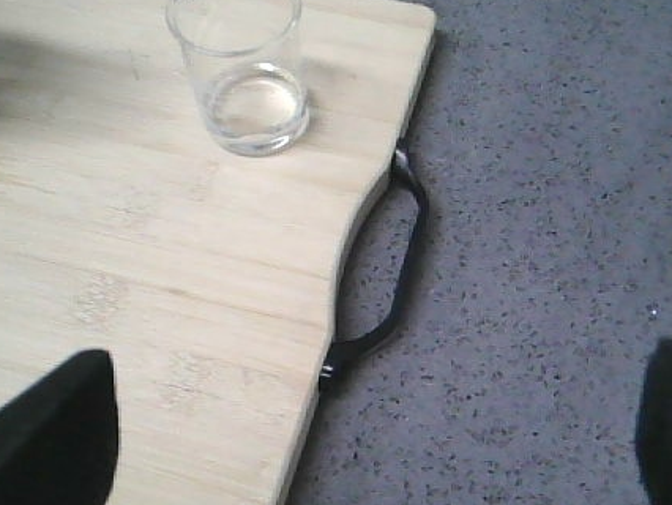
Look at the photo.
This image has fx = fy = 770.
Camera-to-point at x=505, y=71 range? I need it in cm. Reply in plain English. The depth is 36.3 cm.
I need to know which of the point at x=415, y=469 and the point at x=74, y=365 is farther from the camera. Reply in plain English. The point at x=415, y=469, I'd say.
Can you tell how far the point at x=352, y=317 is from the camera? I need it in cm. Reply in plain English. About 29.6 cm.
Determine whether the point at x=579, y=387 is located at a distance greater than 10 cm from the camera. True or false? True
